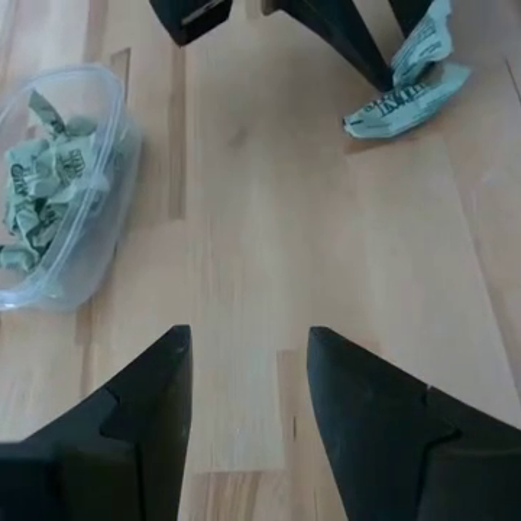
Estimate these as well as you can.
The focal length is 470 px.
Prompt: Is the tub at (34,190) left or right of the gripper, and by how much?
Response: 10.2 cm to the left.

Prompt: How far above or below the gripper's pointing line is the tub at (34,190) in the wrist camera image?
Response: 0.9 cm up.

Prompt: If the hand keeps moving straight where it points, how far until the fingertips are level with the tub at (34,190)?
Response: ~14.7 cm.

